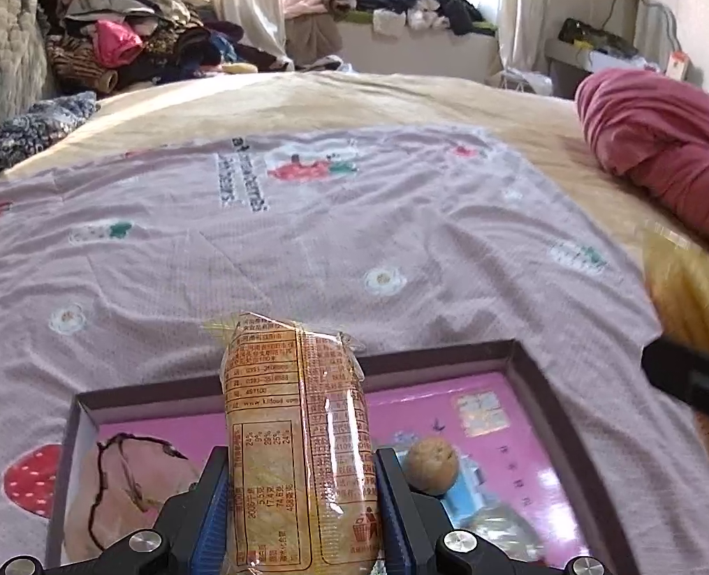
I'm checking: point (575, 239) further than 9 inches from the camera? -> yep
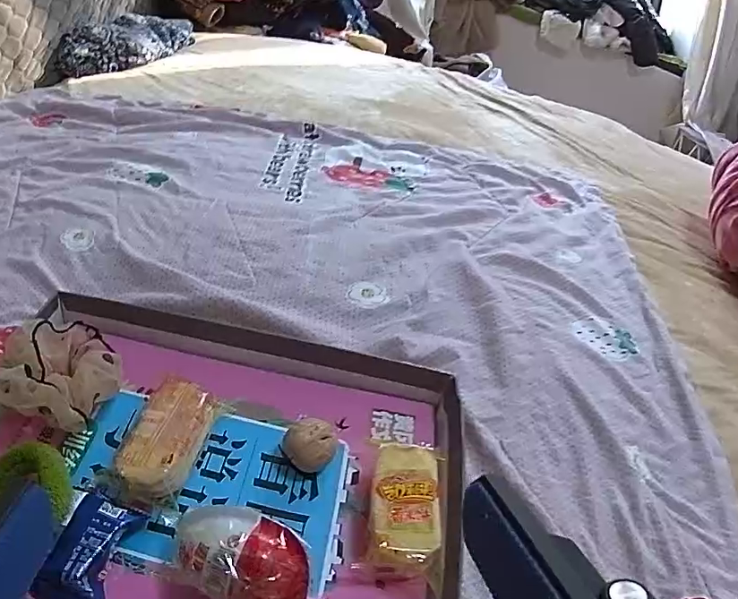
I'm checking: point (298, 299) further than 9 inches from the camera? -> yep
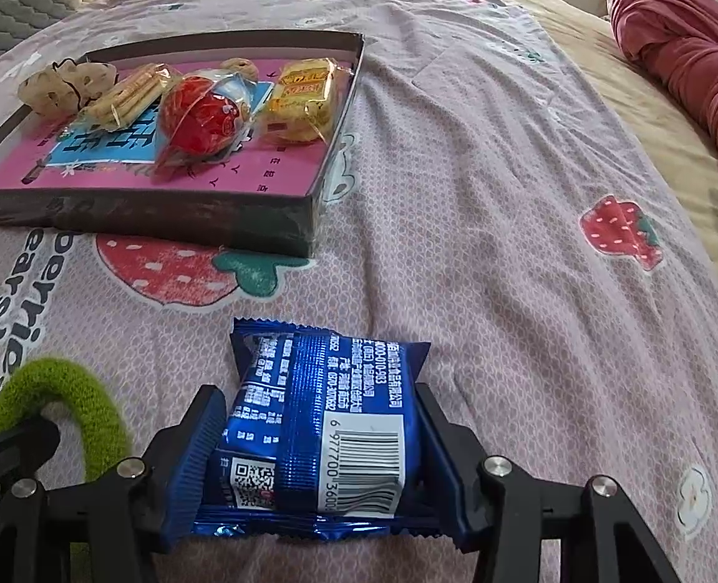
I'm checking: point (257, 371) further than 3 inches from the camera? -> yep
